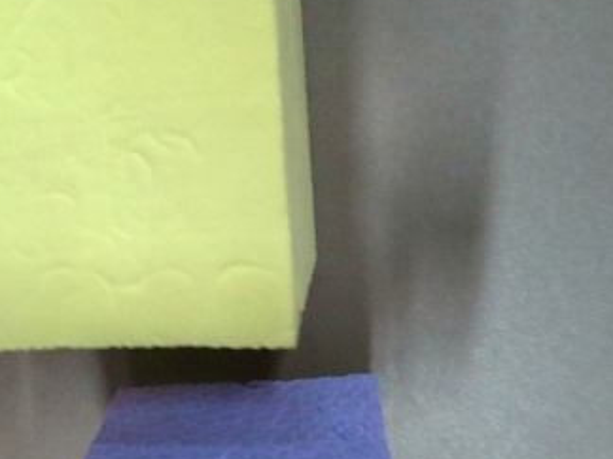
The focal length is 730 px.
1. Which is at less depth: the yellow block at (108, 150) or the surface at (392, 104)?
the yellow block at (108, 150)
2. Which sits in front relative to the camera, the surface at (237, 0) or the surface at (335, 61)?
the surface at (237, 0)
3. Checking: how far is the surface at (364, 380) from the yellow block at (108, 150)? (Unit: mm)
84 millimeters
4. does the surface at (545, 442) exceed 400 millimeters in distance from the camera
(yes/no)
no
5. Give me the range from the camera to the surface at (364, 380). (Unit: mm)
169 millimeters
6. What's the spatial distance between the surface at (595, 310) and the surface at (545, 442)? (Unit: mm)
36 millimeters
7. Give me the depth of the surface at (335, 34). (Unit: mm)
168 millimeters
